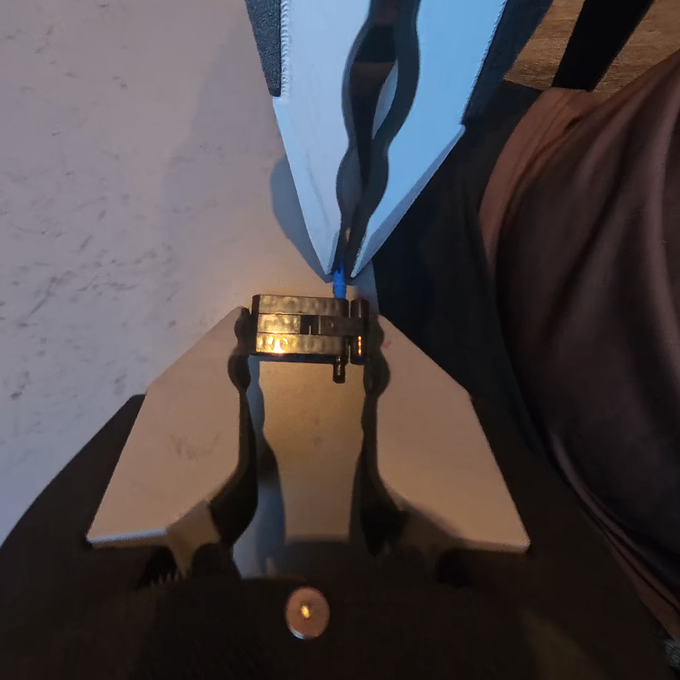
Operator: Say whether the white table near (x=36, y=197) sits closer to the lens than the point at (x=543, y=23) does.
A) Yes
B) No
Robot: A
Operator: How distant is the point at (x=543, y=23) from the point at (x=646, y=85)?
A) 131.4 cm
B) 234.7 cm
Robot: A
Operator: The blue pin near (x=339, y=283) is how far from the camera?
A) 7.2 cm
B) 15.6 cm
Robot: B
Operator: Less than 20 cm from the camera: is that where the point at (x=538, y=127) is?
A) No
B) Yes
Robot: A
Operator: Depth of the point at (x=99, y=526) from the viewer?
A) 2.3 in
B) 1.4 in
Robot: A
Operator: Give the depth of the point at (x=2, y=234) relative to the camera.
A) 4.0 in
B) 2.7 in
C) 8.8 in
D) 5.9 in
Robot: D
